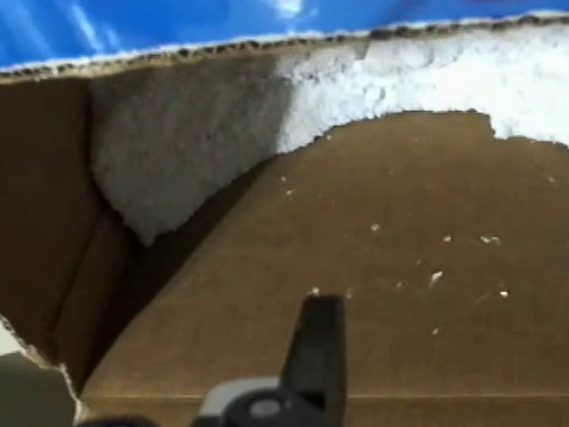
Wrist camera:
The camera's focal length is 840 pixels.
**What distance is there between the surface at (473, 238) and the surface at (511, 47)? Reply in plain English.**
distance from the surface at (473, 238) to the surface at (511, 47) is roughly 0.093 m

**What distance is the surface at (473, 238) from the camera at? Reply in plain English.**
The surface at (473, 238) lies at roughly 0.334 m from the camera.

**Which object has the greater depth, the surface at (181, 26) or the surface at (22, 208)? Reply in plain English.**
Between the surface at (181, 26) and the surface at (22, 208), the object deeper in the scene is the surface at (22, 208).

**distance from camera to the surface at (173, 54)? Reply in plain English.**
The surface at (173, 54) appears at a camera distance of 0.206 m.

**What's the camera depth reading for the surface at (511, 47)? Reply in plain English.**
The surface at (511, 47) is at a depth of 0.364 m.

